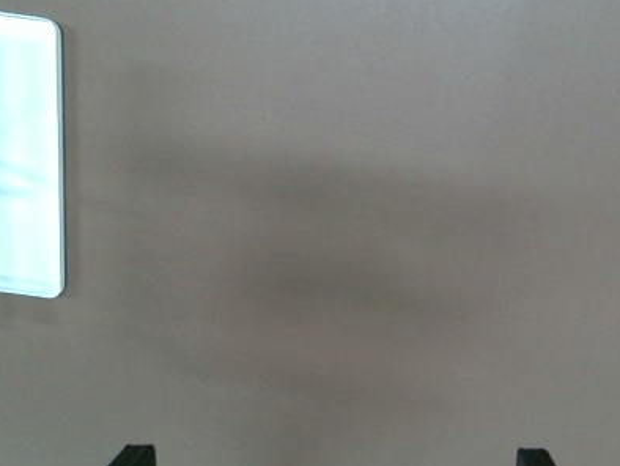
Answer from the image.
Input: How much distance separates the camera from the spot at <572, 21>?
Output: about 0.455 m
Input: How much distance separates the camera from the spot at <461, 13>?
Output: about 0.464 m
Input: How much distance separates the camera from the spot at <277, 296>?
Output: about 0.558 m
